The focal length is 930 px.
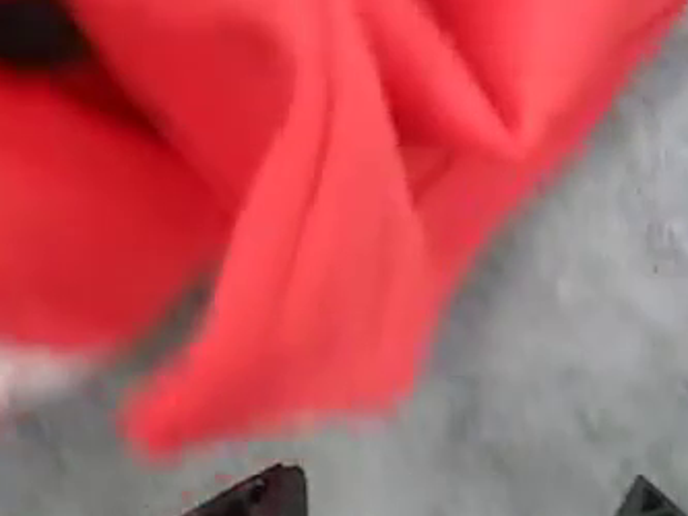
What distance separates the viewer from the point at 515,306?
20.1cm

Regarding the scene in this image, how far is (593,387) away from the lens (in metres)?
0.203

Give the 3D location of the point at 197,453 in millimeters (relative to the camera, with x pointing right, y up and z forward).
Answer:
(-31, -41, 195)

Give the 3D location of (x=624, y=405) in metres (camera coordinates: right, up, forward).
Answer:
(0.063, -0.033, 0.204)

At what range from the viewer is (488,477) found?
20.2 cm

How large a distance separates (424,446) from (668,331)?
0.060m

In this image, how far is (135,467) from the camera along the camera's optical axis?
19.5 cm

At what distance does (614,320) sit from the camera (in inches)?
7.99

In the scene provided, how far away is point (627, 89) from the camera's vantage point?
20.0 cm

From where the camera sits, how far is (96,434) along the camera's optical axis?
0.634 feet

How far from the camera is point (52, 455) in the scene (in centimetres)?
19.3

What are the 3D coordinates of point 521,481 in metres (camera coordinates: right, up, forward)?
(0.040, -0.050, 0.203)

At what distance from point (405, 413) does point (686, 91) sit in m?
0.091

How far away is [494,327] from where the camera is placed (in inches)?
7.90

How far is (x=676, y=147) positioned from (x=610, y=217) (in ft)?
0.067

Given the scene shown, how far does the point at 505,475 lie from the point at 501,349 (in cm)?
2.8
